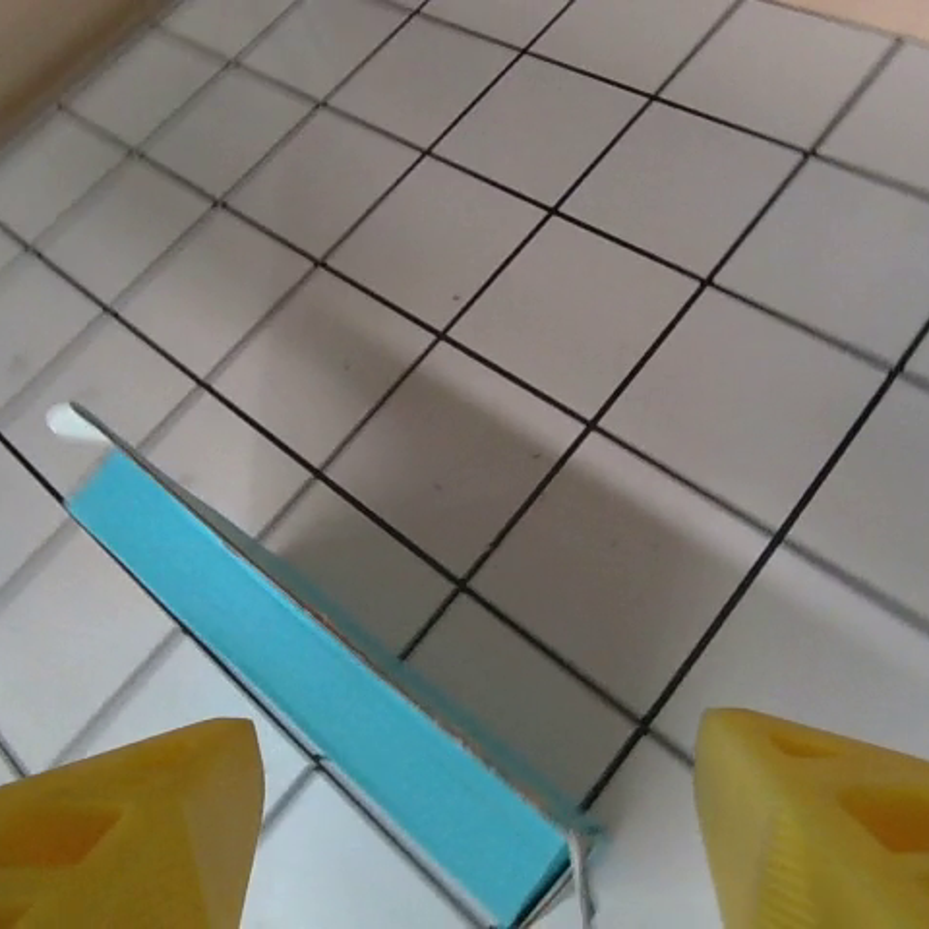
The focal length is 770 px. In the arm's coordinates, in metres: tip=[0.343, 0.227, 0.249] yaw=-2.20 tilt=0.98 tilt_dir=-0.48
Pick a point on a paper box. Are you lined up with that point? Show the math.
Paper box: at (324, 678)
Going straight down, the gripper lands at: (570, 820)
Offset right in the image ≈ -0.066 m
Offset up in the image ≈ 0.038 m
Image right, in the arm's axes = (cos(yaw), sin(yaw)) = (cos(-2.20), sin(-2.20)) = (-0.589, -0.808)
Image up, in the arm's axes = (-sin(yaw), cos(yaw)) = (0.808, -0.589)
Move = offset right × image right + offset up × image up = -0.066 × (-0.589, -0.808) + 0.038 × (0.808, -0.589) = (0.070, 0.031) m
New position = tip + move = (0.343, 0.227) + (0.070, 0.031) = (0.413, 0.258) m
Length of the move = √(0.070² + 0.031²) = 0.077 m
Lined up (within 0.02 m)? 0.077 ≥ 0.02, so no
